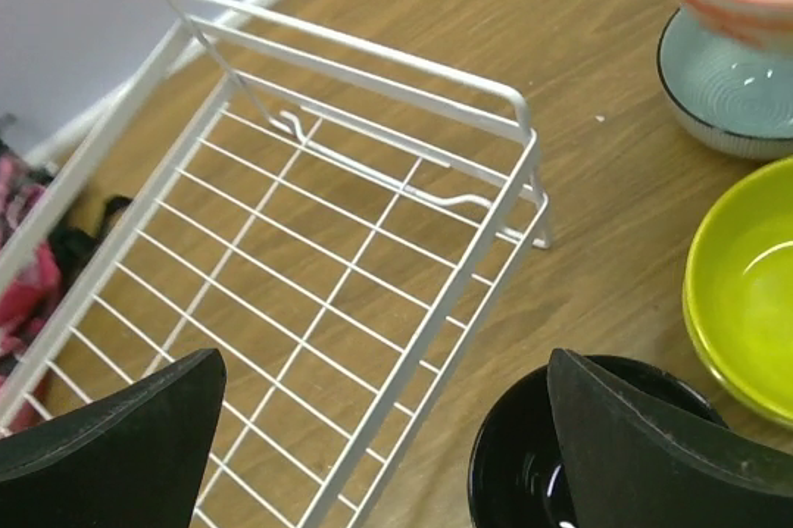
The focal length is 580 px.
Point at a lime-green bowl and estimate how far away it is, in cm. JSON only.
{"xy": [779, 289], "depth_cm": 26.1}
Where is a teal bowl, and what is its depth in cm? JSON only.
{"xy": [755, 105], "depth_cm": 32.3}
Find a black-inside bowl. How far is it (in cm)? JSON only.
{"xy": [524, 519], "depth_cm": 26.7}
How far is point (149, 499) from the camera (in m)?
0.109
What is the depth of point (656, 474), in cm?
8.5
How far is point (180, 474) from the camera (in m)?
0.123
